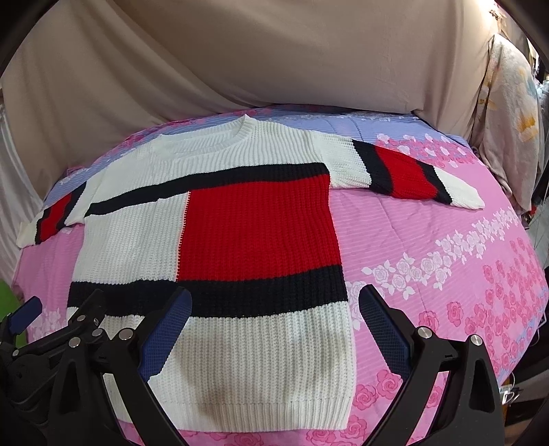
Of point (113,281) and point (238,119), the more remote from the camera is point (238,119).
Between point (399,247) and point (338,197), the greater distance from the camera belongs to point (338,197).
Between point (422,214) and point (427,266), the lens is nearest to point (427,266).
